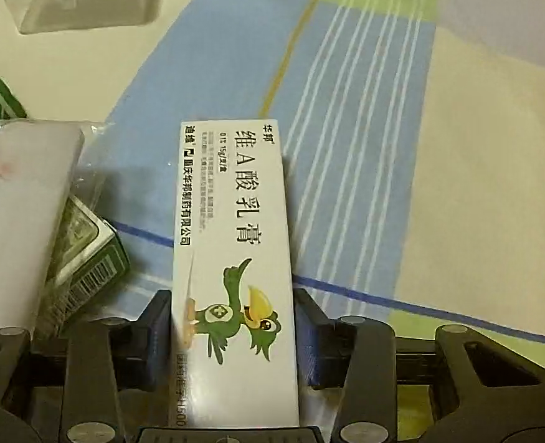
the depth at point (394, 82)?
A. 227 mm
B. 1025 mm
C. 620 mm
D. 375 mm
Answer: A. 227 mm
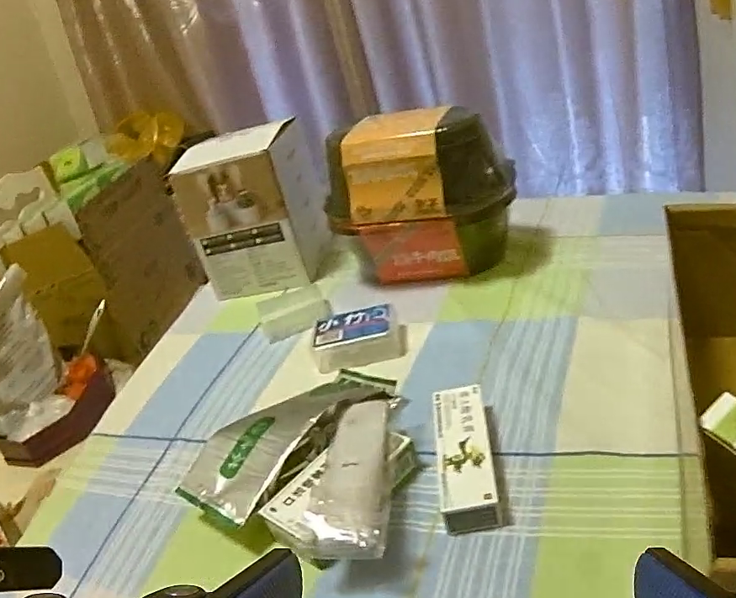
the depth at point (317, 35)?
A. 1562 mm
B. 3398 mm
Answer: A. 1562 mm
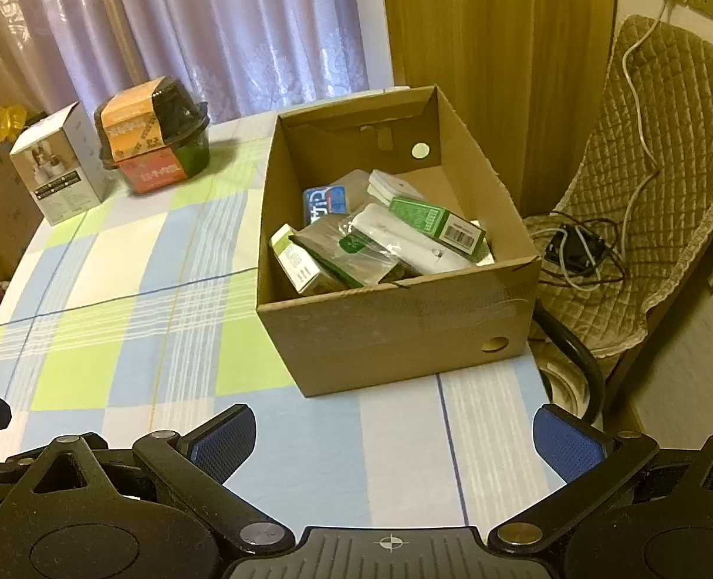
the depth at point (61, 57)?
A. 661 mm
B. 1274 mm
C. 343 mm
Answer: B. 1274 mm
